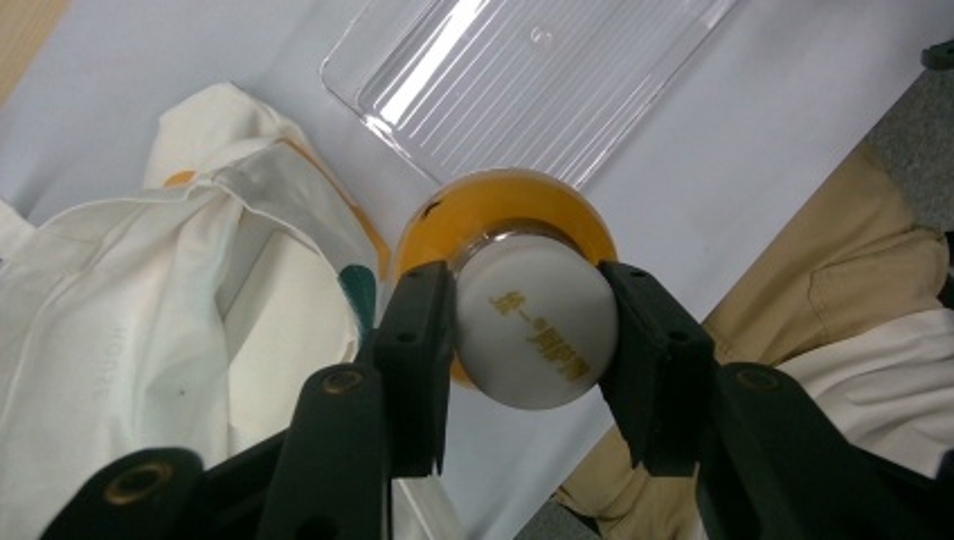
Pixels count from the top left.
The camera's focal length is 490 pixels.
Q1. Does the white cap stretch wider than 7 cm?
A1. no

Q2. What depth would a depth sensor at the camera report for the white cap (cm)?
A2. 8.9

